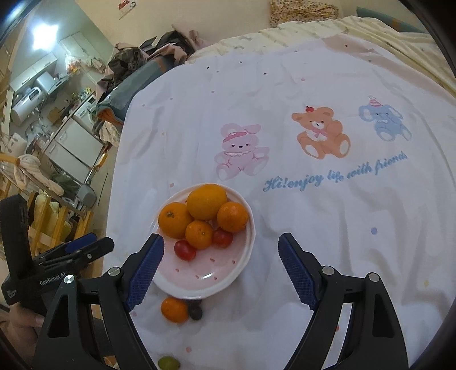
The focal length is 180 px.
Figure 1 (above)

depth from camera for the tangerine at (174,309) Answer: 203 millimeters
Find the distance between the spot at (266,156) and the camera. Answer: 304 millimeters
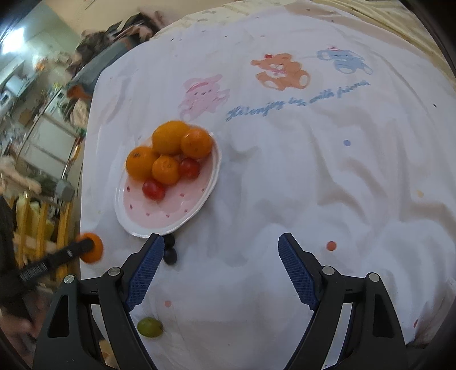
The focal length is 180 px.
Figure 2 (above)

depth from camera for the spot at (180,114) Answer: 320 millimeters
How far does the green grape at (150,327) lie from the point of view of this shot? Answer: 155 millimeters
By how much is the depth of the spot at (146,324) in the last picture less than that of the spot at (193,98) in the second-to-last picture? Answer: 355 millimeters
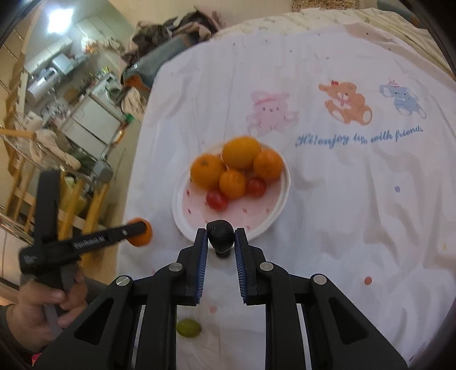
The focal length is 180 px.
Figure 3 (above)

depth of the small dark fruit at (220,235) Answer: 117 millimeters
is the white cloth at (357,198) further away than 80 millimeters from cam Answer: Yes
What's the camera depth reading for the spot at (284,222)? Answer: 228 millimeters
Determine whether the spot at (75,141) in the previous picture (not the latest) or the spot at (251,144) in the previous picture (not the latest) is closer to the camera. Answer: The spot at (251,144) in the previous picture (not the latest)
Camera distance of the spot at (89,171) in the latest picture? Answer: 1819 millimeters
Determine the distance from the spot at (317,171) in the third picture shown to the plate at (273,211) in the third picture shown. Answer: 89 millimeters
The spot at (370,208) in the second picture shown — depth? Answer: 144 millimeters
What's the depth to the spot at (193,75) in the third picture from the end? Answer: 593 millimeters
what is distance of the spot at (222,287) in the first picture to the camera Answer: 202 millimeters
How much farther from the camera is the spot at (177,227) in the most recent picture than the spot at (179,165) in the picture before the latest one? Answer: 43 millimeters
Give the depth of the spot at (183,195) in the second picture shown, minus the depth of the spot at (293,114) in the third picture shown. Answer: -48 millimeters
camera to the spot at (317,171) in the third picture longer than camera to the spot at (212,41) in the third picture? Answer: No
